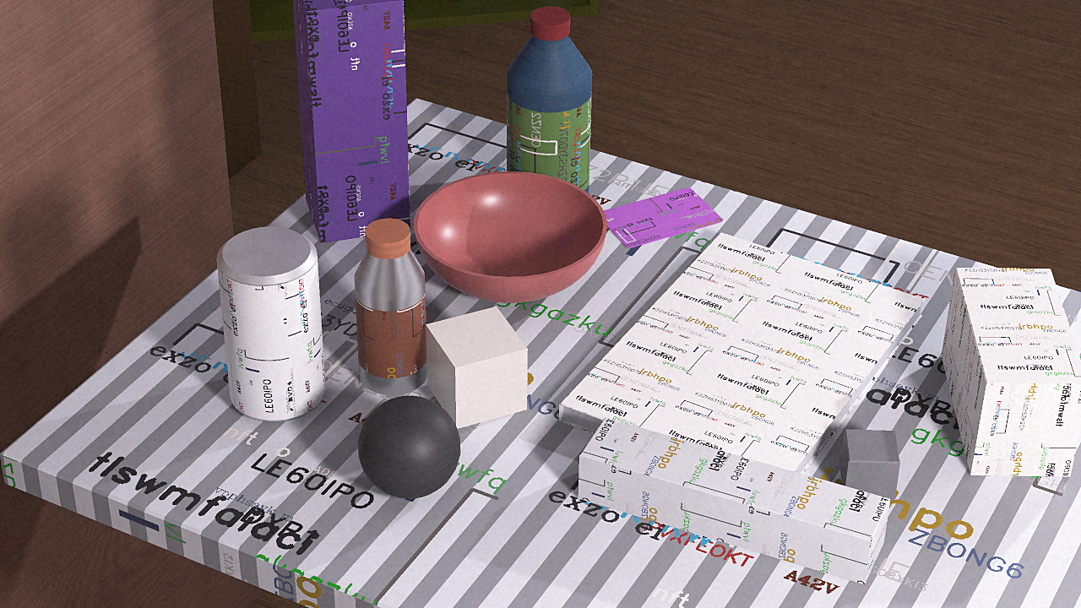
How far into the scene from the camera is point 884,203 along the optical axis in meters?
2.906

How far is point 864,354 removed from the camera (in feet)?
4.819

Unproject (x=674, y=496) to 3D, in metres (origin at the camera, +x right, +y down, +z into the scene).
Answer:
(0.085, 0.123, 1.328)

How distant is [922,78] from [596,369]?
1.861 meters

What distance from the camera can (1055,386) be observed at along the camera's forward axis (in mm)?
1342

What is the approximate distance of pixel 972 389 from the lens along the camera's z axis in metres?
1.384

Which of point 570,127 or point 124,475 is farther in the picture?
point 570,127

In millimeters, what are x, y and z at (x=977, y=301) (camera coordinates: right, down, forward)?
(296, -1, 1414)

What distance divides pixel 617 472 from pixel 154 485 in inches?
12.03

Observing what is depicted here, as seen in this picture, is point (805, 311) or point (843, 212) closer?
point (805, 311)

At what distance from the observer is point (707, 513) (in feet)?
4.343

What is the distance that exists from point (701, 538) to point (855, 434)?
127 millimetres

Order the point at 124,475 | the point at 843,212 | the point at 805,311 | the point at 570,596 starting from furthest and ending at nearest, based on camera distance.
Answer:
the point at 843,212 > the point at 805,311 > the point at 124,475 > the point at 570,596

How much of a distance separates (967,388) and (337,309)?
0.458m

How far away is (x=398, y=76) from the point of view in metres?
1.533

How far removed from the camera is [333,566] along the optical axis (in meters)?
1.311

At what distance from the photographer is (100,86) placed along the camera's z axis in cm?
174.3
